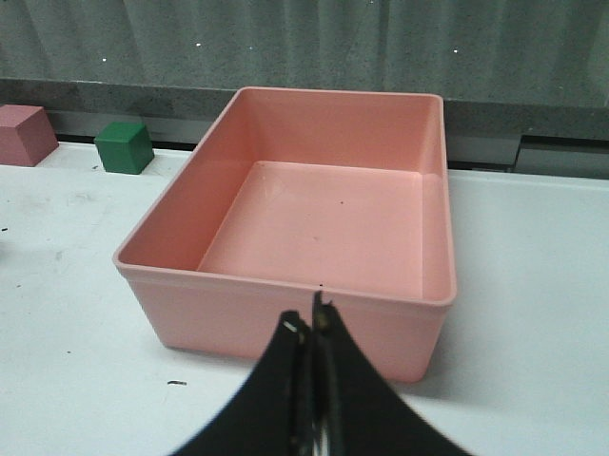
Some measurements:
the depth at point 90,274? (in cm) 47.6
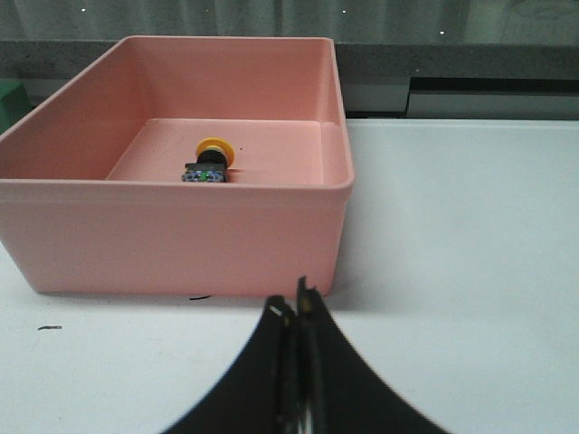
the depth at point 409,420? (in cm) 6.3
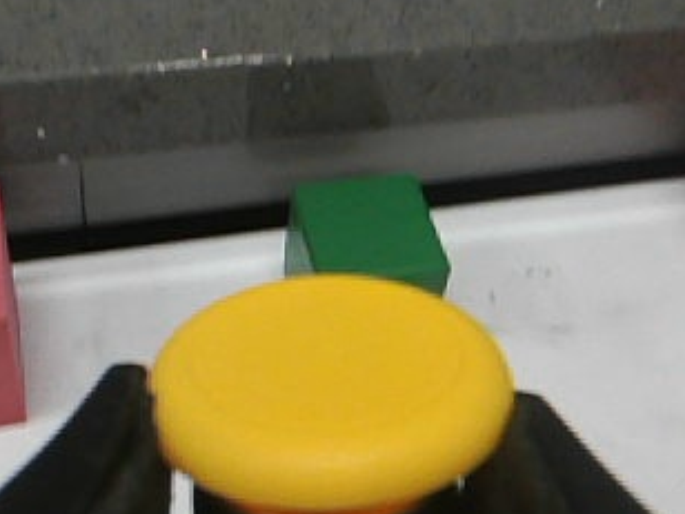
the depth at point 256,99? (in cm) 39.1
